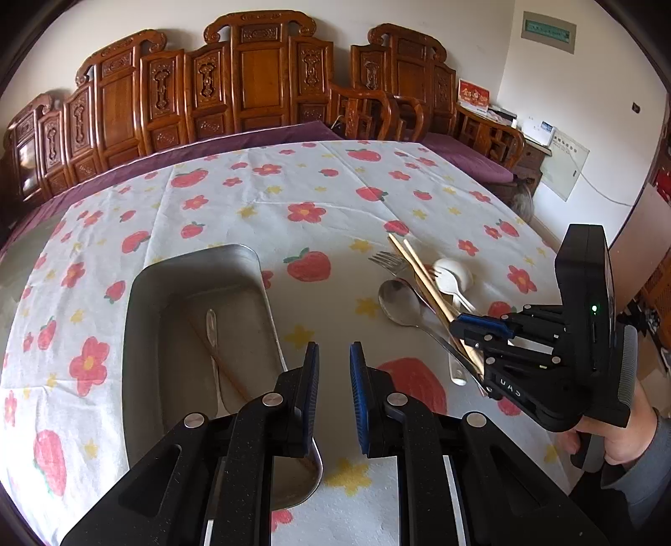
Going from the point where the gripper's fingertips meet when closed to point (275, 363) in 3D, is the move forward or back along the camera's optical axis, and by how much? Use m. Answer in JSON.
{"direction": "forward", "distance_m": 0.075}

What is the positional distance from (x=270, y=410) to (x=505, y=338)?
7.36 inches

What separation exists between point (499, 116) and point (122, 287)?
2016mm

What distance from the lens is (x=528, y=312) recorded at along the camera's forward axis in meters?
0.184

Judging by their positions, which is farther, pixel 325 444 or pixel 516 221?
pixel 516 221

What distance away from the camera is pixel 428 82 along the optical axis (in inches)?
42.11

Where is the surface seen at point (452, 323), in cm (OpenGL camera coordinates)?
(11.0, -3.5, -22.2)

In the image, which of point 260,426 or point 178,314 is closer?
point 260,426

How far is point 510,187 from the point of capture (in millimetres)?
1004

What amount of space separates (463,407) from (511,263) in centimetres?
25.5

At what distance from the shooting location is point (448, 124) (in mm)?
1253

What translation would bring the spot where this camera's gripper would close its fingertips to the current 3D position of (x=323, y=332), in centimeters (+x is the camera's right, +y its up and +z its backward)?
(-1.0, -0.7, -10.1)

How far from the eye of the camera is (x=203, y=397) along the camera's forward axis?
0.176m

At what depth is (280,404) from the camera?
0.075 metres

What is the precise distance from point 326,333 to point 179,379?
0.460 feet

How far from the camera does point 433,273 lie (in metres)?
0.274

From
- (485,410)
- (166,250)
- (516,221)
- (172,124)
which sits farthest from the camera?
(172,124)

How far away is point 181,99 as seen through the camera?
2.509 ft

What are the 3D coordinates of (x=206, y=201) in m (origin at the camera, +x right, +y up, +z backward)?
(-0.206, 0.134, -0.360)

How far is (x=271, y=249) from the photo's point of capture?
296 mm

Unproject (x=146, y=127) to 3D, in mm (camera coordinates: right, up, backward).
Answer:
(-850, 715, -760)

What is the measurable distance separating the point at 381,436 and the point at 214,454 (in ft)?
0.170

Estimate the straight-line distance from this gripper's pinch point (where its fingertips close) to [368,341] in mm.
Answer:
104

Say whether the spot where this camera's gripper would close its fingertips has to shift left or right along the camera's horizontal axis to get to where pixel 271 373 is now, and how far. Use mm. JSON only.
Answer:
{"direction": "left", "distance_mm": 52}

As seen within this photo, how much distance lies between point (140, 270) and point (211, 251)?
140 mm

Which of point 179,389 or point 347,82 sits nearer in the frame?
point 179,389

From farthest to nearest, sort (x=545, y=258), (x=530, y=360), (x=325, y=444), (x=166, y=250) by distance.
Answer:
(x=545, y=258) → (x=166, y=250) → (x=325, y=444) → (x=530, y=360)
